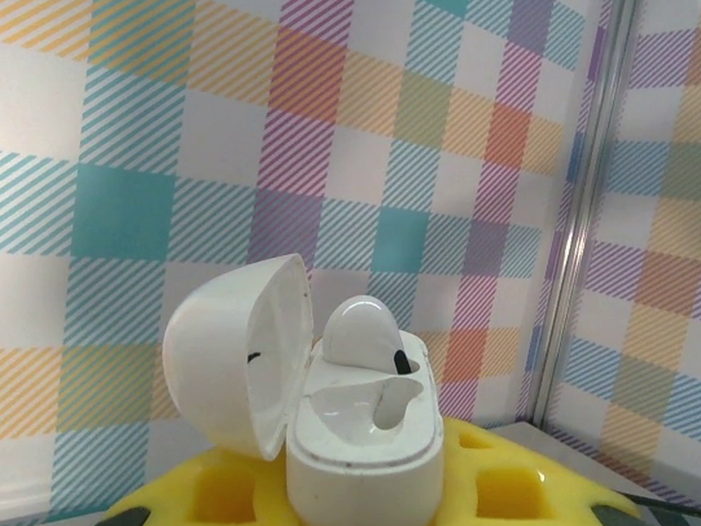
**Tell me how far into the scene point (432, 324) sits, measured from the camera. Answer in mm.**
766

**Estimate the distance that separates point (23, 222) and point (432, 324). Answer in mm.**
533

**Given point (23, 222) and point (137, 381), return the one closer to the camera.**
point (23, 222)

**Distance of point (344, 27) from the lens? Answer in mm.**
586

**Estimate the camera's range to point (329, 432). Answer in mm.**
62

